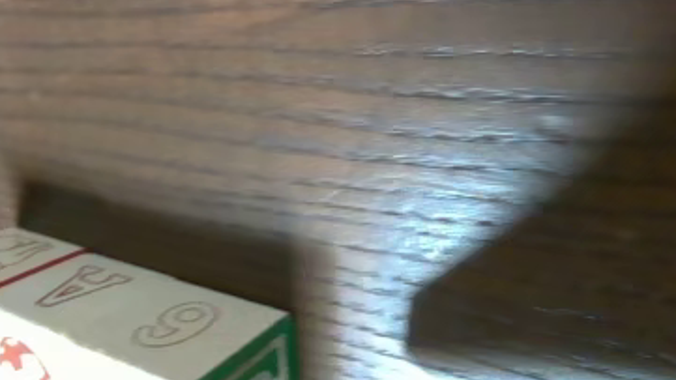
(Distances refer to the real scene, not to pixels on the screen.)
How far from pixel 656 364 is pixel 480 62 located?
0.160ft

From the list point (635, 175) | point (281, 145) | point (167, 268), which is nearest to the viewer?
point (635, 175)

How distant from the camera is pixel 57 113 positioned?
13.7 cm

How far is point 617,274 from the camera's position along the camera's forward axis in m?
0.084

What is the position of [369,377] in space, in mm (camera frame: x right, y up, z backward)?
(6, -35, -111)

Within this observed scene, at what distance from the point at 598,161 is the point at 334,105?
4.1 centimetres

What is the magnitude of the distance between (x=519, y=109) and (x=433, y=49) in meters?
0.015

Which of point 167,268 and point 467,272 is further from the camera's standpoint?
point 167,268

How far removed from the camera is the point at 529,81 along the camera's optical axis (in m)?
0.084

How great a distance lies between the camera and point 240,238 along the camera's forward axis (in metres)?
0.119

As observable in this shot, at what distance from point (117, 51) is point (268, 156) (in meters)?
0.041

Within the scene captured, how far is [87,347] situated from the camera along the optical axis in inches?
4.11

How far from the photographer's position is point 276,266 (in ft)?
0.379

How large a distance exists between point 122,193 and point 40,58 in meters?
0.036

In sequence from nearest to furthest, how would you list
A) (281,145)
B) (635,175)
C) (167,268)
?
(635,175)
(281,145)
(167,268)

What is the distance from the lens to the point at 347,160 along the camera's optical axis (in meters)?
0.101

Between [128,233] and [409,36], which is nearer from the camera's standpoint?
[409,36]

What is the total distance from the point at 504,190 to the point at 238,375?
0.054 meters

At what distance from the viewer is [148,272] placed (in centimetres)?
13.3

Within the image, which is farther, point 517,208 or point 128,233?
point 128,233

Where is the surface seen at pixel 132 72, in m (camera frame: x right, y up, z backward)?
(-0.041, 0.023, -0.122)

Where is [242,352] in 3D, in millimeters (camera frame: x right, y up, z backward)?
(-17, -28, -105)

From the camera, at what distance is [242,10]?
10.4 centimetres
